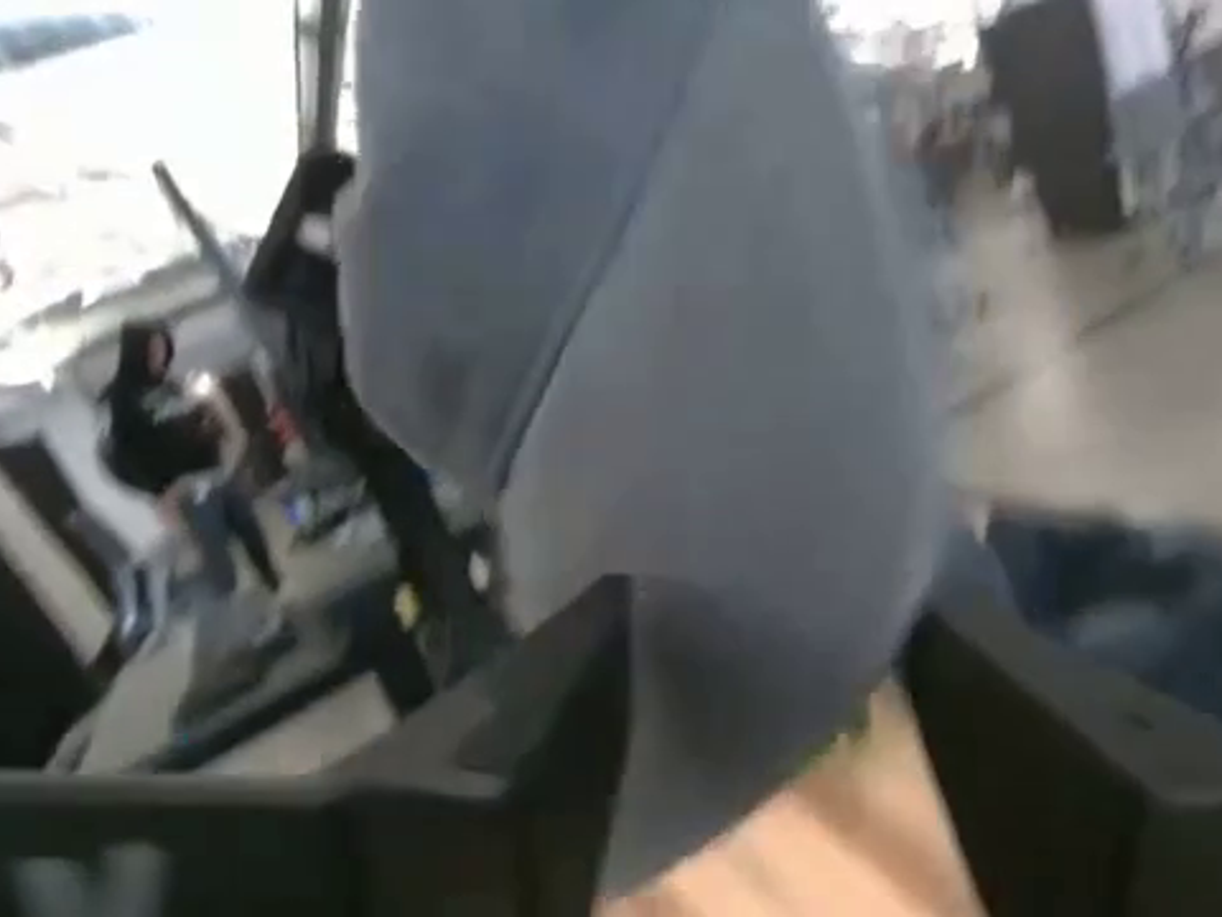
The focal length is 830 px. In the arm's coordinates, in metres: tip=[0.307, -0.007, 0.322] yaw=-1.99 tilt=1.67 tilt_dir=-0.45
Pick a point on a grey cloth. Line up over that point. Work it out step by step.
Grey cloth: at (688, 436)
Spot straight below the gripper: (776, 606)
Offset right in the image: about -0.003 m
Offset up in the image: about 0.002 m
Image right, in the arm's axes = (cos(yaw), sin(yaw)) = (cos(-1.99), sin(-1.99)) = (-0.407, -0.913)
Image up, in the arm's axes = (-sin(yaw), cos(yaw)) = (0.913, -0.407)
Move = offset right * image right + offset up * image up = -0.003 * (-0.407, -0.913) + 0.002 * (0.913, -0.407) = (0.003, 0.002) m
Target = tip + move = (0.307, -0.007) + (0.003, 0.002) = (0.310, -0.005) m
Length of the move = sqrt(0.003^2 + 0.002^2) = 0.004 m
Lined up to begin with (within 0.02 m)? 0.004 < 0.02, so yes
